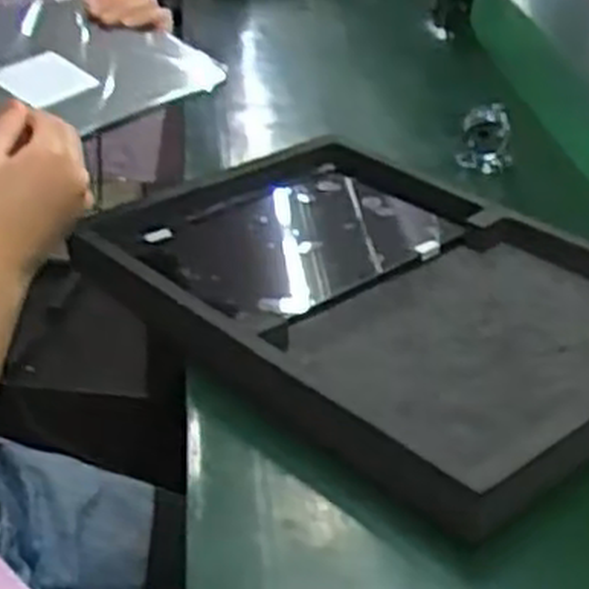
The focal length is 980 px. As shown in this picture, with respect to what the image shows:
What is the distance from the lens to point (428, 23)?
4.294 feet

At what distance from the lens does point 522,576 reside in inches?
20.66

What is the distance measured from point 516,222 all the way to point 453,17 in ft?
1.946

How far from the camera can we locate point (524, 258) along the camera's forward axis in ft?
2.512

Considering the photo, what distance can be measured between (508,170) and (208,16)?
0.655 meters

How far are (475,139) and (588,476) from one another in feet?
1.514

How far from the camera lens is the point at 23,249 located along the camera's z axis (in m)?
0.608

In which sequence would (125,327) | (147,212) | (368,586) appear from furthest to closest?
(125,327) → (147,212) → (368,586)

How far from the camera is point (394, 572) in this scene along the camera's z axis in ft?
1.711

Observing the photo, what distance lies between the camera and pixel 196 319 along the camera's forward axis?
0.669 m

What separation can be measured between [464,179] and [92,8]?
0.391m

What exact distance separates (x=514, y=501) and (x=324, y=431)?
132mm

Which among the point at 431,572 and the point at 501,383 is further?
the point at 501,383

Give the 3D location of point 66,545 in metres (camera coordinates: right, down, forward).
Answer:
(-0.182, 0.200, 0.787)

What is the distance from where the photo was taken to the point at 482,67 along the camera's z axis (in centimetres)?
122.6

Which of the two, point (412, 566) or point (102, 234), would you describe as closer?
point (412, 566)

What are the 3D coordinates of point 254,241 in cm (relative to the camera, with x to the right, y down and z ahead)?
(-3.2, -4.1, 78.5)

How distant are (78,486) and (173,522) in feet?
0.288

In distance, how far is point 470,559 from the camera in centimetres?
52.8

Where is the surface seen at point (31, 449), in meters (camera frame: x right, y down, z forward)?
(-0.218, 0.129, 0.826)

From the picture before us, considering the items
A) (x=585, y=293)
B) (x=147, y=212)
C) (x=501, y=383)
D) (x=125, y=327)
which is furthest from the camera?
(x=125, y=327)

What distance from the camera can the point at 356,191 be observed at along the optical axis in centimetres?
85.6

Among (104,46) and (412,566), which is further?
(104,46)
